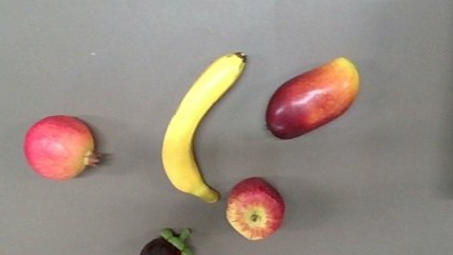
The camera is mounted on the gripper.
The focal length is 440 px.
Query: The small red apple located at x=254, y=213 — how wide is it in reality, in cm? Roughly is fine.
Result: 7 cm.
